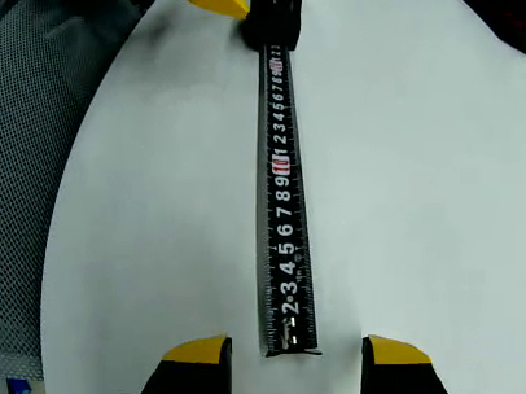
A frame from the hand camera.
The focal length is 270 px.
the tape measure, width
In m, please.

0.025 meters

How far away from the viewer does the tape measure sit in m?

0.129 meters

